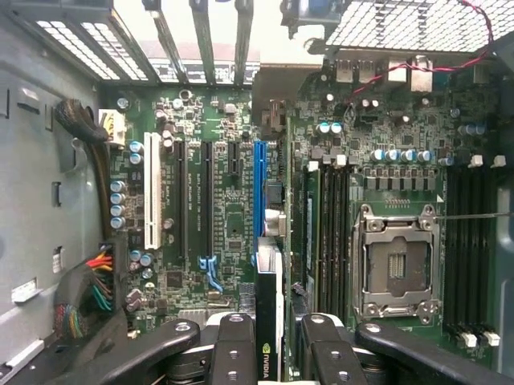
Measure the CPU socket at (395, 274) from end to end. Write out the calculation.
Physical size ≈ 8.4 cm
Endpoints: (395, 216), (395, 316)
Apparent size = 316 - 216 = 100 px
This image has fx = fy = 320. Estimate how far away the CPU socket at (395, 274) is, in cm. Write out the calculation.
Distance from the camera = focal length · physical size / apparent size = 320 · 8.4 / 100 = 26.9 cm
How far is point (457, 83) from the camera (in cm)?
26.1
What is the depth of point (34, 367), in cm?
14.7
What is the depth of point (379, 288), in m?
0.26
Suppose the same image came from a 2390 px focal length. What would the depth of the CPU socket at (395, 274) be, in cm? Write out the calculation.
Distance from the camera = focal length · physical size / apparent size = 2390 · 8.4 / 100 = 200.8 cm
